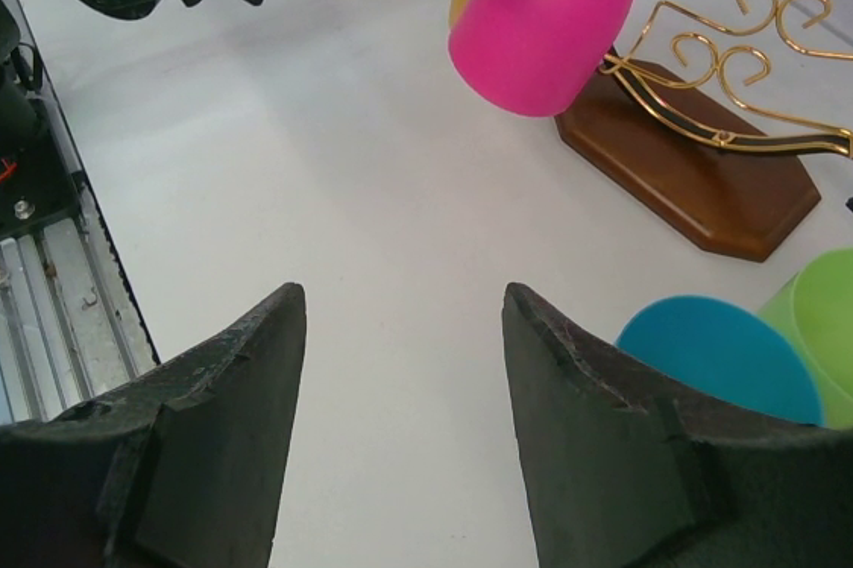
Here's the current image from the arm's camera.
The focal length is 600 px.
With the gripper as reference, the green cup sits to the right.
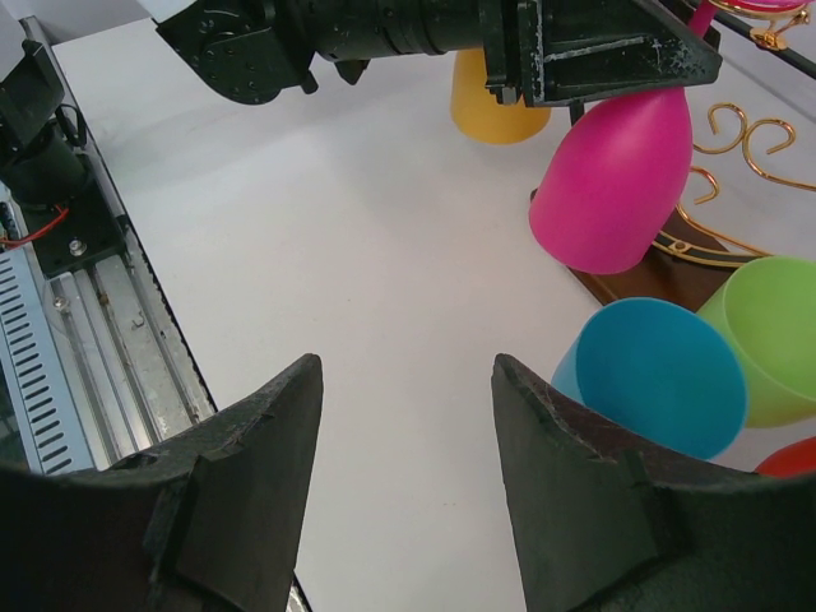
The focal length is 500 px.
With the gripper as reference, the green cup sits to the right.
